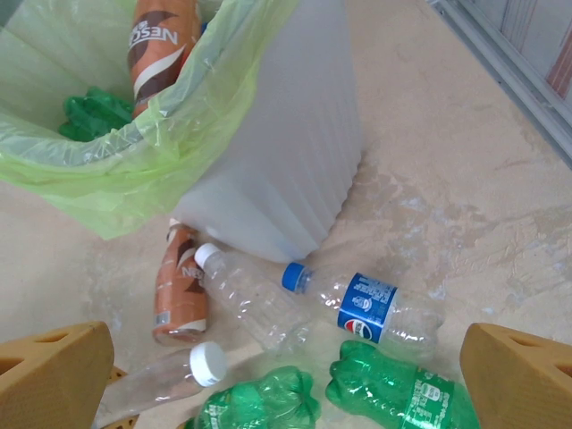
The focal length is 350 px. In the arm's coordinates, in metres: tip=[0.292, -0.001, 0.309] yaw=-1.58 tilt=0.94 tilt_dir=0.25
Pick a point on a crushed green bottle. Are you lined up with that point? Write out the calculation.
Crushed green bottle: at (399, 395)
Going straight down, the gripper lands at: (382, 363)
Offset right in the image ≈ 0.012 m
Offset up in the image ≈ -0.025 m
Image right, in the arm's axes = (cos(yaw), sin(yaw)) = (cos(-1.58), sin(-1.58)) = (-0.009, -1.000)
Image up, in the arm's axes = (-sin(yaw), cos(yaw)) = (1.000, -0.009)
Move = offset right × image right + offset up × image up = 0.012 × (-0.009, -1.000) + (-0.025) × (1.000, -0.009) = (-0.025, -0.012) m
Target = tip + move = (0.292, -0.001) + (-0.025, -0.012) = (0.267, -0.013) m
Length of the move = √((-0.025)² + (-0.012)²) = 0.028 m
Lined up (within 0.02 m)? 0.028 ≥ 0.02, so no
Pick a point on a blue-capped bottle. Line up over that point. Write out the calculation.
Blue-capped bottle: at (398, 319)
Going straight down, the gripper lands at: (382, 363)
Offset right in the image ≈ 0.018 m
Offset up in the image ≈ 0.036 m
Image right, in the arm's axes = (cos(yaw), sin(yaw)) = (cos(-1.58), sin(-1.58)) = (-0.009, -1.000)
Image up, in the arm's axes = (-sin(yaw), cos(yaw)) = (1.000, -0.009)
Move = offset right × image right + offset up × image up = 0.018 × (-0.009, -1.000) + 0.036 × (1.000, -0.009) = (0.036, -0.018) m
Target = tip + move = (0.292, -0.001) + (0.036, -0.018) = (0.328, -0.019) m
Length of the move = √(0.036² + (-0.018)²) = 0.040 m
Lined up to begin with (within 0.02 m)? 0.040 ≥ 0.02, so no
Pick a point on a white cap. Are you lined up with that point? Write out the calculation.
White cap: at (203, 371)
Going straight down, the gripper lands at: (382, 363)
Offset right in the image ≈ -0.157 m
Offset up in the image ≈ -0.007 m
Image right, in the arm's axes = (cos(yaw), sin(yaw)) = (cos(-1.58), sin(-1.58)) = (-0.009, -1.000)
Image up, in the arm's axes = (-sin(yaw), cos(yaw)) = (1.000, -0.009)
Move = offset right × image right + offset up × image up = -0.157 × (-0.009, -1.000) + (-0.007) × (1.000, -0.009) = (-0.006, 0.157) m
Target = tip + move = (0.292, -0.001) + (-0.006, 0.157) = (0.286, 0.156) m
Length of the move = √((-0.006)² + 0.157²) = 0.157 m
Lined up (within 0.02 m)? 0.157 ≥ 0.02, so no
